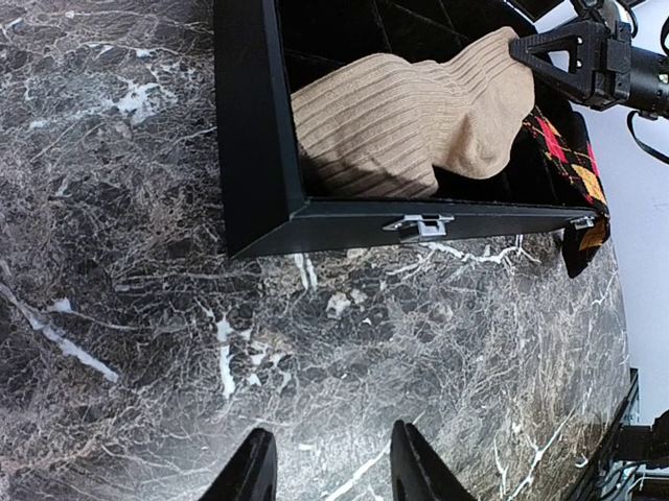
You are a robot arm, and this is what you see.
What two moves in the plane normal to the approach direction would put the TCP in line with the tan sock?
1. 3cm to the right, 8cm up 2. 3cm to the left, 8cm up 3. 3cm to the right, 8cm down 4. 3cm to the left, 8cm down

1.

Relative to the hand, does the black case at pixel <273, 218> fall on the left or right?
1. left 2. right

1.

The black case at pixel <273, 218> - up or down from the tool axis in the wrist image?
1. up 2. down

1.

Robot, how far forward along the gripper's pointing direction is the black case at pixel <273, 218> from your fingertips?
1. 16cm 2. 8cm 3. 5cm 4. 11cm

3.

find the forward offset of the tan sock from the fingertips along the tool axis
1. 24cm 2. 6cm 3. 12cm

3.

